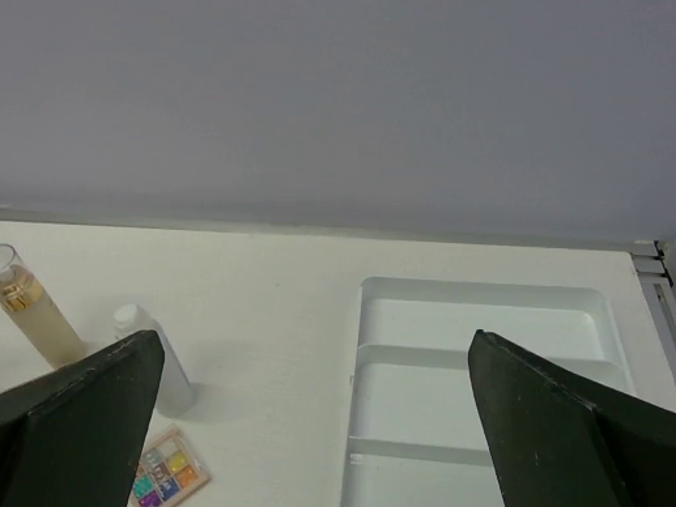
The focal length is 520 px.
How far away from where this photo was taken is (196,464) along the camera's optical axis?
0.488 metres

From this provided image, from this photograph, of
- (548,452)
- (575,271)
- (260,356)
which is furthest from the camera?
(575,271)

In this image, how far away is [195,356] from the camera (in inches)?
22.74

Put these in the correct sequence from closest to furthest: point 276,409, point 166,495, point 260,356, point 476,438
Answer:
1. point 166,495
2. point 476,438
3. point 276,409
4. point 260,356

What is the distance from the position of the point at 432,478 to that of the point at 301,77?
438mm

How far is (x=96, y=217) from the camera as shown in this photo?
76.4cm

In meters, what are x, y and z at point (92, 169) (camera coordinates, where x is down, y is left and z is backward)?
(-0.120, 0.350, -0.717)

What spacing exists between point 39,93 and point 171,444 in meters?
0.466

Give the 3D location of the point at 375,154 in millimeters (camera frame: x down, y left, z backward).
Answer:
(-122, -46, -647)

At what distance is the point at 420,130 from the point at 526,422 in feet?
1.774

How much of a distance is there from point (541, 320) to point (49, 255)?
651mm

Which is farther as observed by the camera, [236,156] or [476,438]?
[236,156]

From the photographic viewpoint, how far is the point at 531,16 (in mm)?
510

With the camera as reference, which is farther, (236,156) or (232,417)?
(236,156)

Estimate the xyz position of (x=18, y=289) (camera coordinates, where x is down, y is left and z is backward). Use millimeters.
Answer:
(35, 309, -480)

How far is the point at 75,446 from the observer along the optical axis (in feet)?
0.312

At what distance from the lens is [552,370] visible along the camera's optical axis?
108mm

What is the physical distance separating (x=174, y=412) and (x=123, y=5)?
0.434 metres

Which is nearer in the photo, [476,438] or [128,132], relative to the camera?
[476,438]

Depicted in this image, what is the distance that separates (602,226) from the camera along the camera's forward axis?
68.8 cm

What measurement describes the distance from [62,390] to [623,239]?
74.4cm

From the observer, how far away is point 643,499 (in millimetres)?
70

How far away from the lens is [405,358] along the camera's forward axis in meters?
0.549
